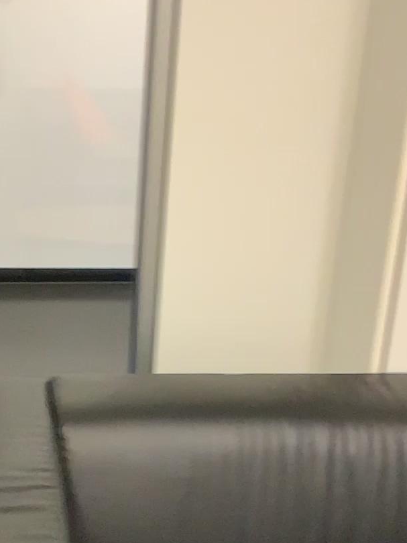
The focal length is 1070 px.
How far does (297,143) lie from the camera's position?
2154mm

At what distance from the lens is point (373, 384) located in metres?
1.92

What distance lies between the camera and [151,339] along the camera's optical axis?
218cm

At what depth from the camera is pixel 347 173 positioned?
2.11 meters

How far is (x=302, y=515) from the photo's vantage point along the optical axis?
1.78m

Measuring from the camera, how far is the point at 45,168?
427 cm

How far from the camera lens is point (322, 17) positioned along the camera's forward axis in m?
2.09

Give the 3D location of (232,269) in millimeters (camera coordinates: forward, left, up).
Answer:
(2183, -57, 4)

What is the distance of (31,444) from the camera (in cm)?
165

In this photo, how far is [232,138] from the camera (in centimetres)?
210
